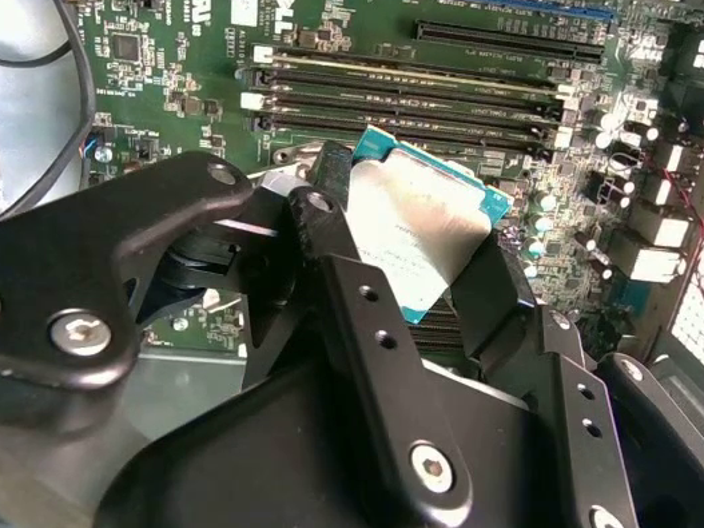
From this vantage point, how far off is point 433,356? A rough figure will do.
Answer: It's roughly 32 cm from the lens.
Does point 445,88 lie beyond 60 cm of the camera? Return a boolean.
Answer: False
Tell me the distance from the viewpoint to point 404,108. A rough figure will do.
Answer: Estimated at 25 cm.
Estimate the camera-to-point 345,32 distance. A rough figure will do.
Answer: 24 cm.
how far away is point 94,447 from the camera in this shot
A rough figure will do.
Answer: 6 cm or so.
